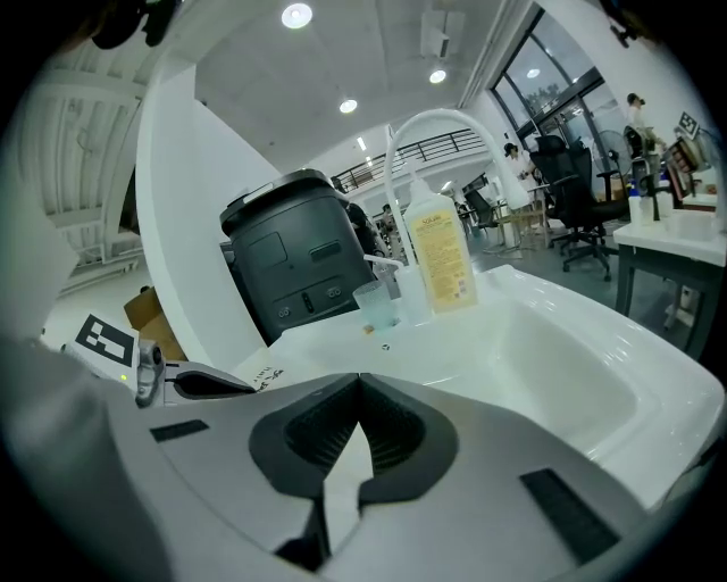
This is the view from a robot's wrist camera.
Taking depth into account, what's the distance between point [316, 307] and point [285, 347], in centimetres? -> 22.9 cm
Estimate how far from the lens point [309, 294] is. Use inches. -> 25.7 in
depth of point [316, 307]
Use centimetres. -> 66.4 cm
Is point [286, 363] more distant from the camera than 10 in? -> yes
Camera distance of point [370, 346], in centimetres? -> 37.5 cm
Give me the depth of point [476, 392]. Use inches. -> 10.8 in
